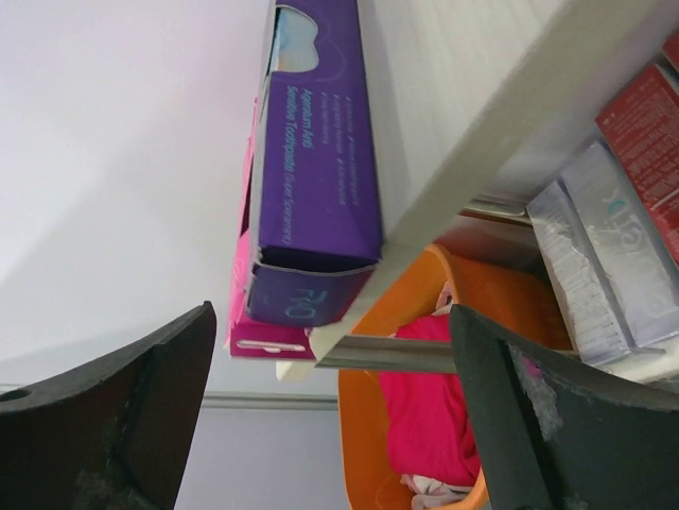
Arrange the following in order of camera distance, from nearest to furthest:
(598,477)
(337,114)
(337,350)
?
(598,477)
(337,114)
(337,350)

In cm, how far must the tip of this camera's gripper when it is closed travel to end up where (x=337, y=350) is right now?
14.1

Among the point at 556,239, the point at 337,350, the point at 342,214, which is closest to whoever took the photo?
the point at 342,214

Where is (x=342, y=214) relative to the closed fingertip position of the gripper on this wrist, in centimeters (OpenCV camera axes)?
(0.3, -3.4, -1.8)

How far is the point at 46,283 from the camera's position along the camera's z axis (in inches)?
20.78

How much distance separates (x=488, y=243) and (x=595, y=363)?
208 millimetres

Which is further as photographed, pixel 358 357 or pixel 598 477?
pixel 358 357

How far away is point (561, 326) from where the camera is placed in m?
0.446

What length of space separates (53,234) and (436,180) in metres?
0.478

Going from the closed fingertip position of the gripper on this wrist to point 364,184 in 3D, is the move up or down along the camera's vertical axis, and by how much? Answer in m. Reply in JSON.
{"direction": "up", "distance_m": 0.045}

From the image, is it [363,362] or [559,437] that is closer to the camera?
[559,437]

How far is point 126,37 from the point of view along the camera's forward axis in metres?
0.283

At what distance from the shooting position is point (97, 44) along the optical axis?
0.940ft

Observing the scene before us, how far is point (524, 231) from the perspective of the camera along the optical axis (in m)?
0.490

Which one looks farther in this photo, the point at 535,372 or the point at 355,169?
the point at 355,169

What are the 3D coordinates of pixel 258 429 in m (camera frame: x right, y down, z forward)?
(-0.177, 0.387, 0.921)

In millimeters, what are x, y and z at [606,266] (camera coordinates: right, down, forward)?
(215, 8, 329)

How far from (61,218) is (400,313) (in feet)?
1.455

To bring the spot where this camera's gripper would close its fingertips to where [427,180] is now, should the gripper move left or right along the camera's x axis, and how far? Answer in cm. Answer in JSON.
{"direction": "right", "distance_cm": 2.7}

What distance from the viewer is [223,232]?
462 millimetres

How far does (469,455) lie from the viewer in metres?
0.418

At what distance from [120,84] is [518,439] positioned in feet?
1.134

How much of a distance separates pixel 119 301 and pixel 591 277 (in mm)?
567

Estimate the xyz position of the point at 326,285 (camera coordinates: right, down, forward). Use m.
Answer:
(-0.004, 0.009, 0.130)

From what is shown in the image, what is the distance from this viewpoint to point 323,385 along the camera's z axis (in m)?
0.933

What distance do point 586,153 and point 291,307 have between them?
0.338 metres

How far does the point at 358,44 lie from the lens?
0.186 metres
